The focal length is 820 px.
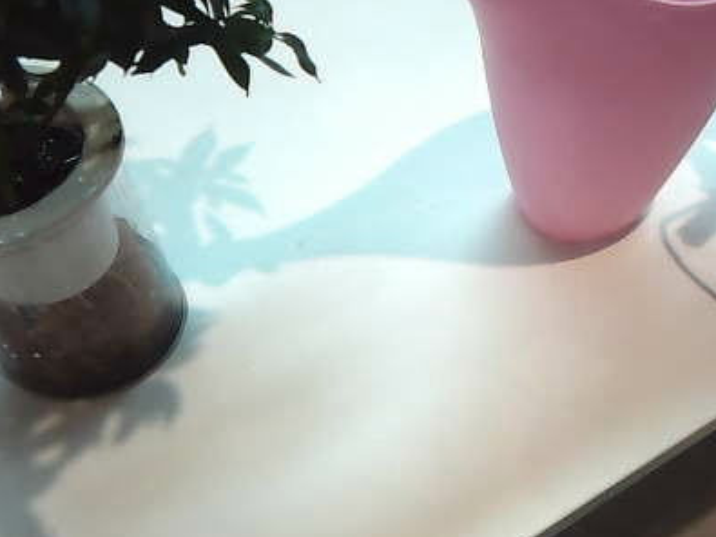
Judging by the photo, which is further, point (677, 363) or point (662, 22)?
point (677, 363)

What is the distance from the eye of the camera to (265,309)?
487mm

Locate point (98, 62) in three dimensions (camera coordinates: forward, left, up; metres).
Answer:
(0.343, 0.101, 0.080)

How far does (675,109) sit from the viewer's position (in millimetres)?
390

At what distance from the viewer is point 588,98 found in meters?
0.38

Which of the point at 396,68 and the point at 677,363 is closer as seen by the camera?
the point at 677,363

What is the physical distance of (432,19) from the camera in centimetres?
63.1

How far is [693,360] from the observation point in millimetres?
448

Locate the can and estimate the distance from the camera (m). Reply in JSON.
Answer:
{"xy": [611, 82], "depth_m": 0.372}

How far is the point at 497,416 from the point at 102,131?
0.784 feet

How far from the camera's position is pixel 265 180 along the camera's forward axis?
0.55 meters

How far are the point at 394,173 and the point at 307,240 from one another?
77mm

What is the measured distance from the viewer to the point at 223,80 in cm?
60.2

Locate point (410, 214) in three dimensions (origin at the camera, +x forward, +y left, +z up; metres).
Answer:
(0.522, -0.033, 0.034)

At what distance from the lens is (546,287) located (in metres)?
0.48

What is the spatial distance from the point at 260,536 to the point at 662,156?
28.6 centimetres

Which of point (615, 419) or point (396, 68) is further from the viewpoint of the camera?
point (396, 68)

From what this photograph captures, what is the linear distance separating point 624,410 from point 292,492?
0.598 ft

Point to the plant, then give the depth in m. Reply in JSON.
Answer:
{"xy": [33, 227], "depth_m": 0.353}
